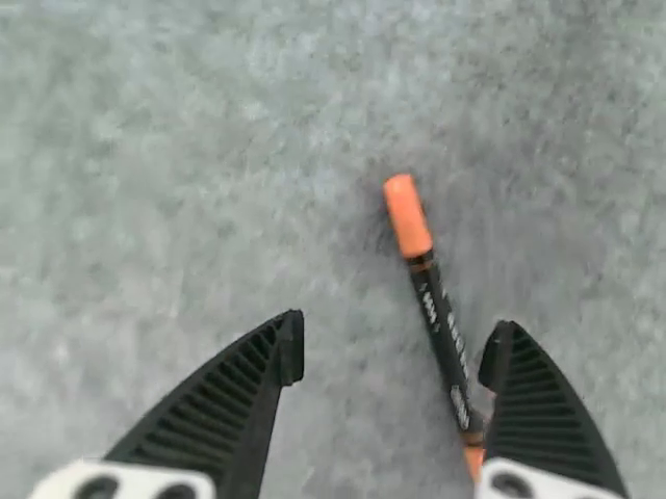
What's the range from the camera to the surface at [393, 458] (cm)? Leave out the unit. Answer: 17.8
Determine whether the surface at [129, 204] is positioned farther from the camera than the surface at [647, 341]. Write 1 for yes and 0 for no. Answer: 0
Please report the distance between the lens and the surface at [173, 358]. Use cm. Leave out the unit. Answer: 16.2
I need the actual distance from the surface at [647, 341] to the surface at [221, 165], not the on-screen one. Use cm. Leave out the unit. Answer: 17.4
